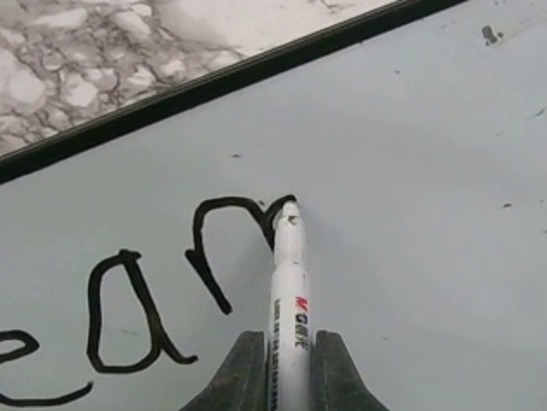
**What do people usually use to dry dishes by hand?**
A dish towel

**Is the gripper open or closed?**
Closed around a marker

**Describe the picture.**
A gripper holds a white marker against a pale board with black handwritten letters on it, next to a marbled grey and white surface.

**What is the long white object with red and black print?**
It is a marker pen.

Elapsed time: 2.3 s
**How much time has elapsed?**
2.3 seconds have elapsed.

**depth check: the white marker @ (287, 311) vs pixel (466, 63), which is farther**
Looks like pixel (466, 63).

